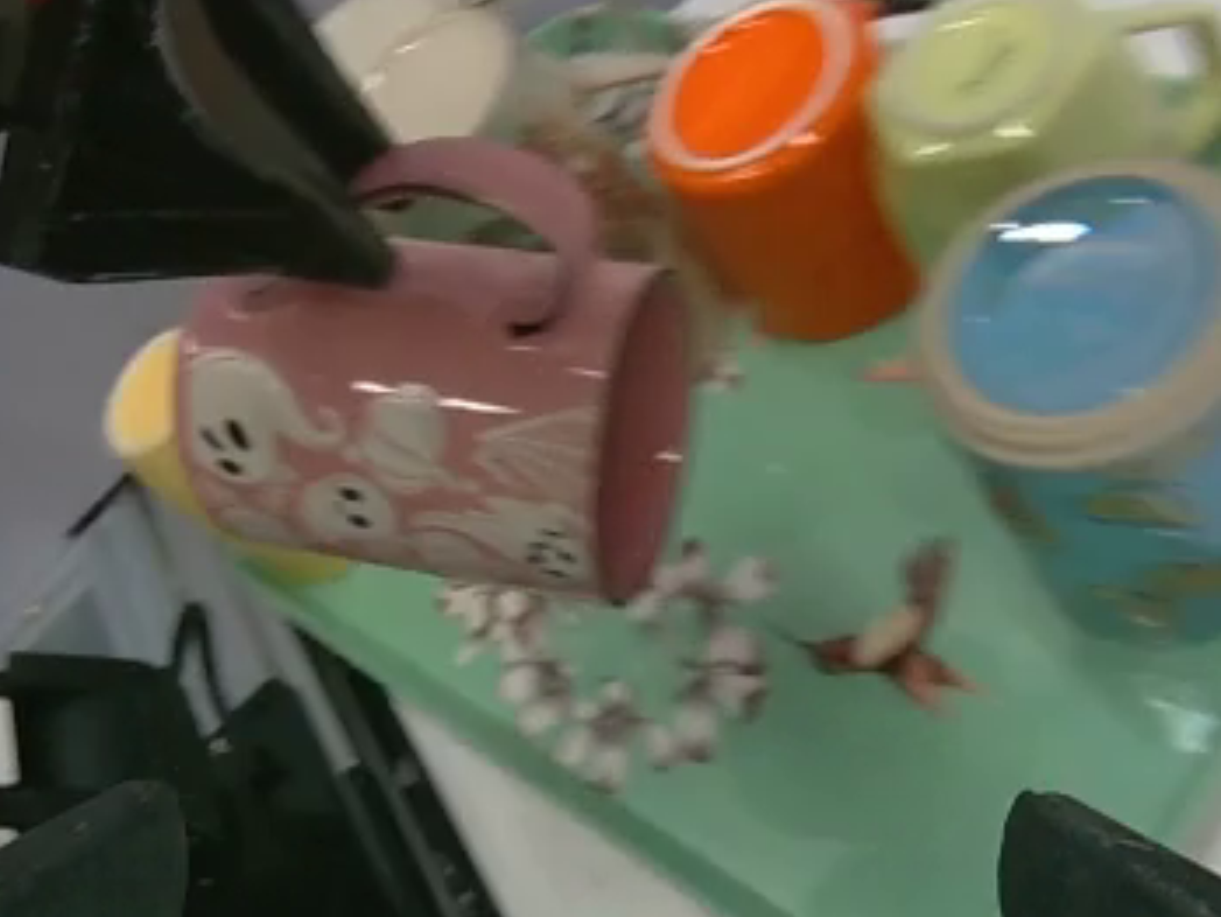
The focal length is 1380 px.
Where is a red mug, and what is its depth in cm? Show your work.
Pixel: (474, 418)
Endpoints: (194, 313), (691, 396)
Span in pixels = √((691 − 194)² + (396 − 313)²) = 504 px
Real span ≈ 12.5 cm
Depth = focal length × real span ÷ span in pixels = 1380 × 12.5 ÷ 504 = 34.2 cm
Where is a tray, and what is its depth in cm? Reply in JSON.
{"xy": [823, 803], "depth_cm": 42.6}
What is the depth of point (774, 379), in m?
0.50
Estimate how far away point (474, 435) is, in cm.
31.6
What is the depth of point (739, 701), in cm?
45.7
